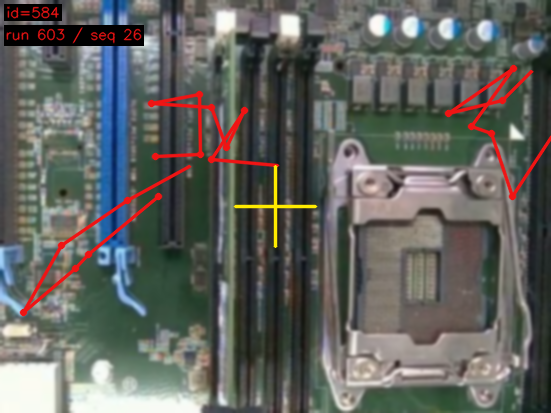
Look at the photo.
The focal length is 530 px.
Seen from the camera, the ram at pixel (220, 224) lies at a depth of 0.20 metres.
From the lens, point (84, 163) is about 0.19 metres away.
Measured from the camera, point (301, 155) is 0.20 metres away.
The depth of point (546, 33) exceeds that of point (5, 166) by 0.04 metres.
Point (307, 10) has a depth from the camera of 0.21 metres.
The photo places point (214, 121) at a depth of 0.20 metres.
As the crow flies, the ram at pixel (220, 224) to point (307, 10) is 0.09 metres.
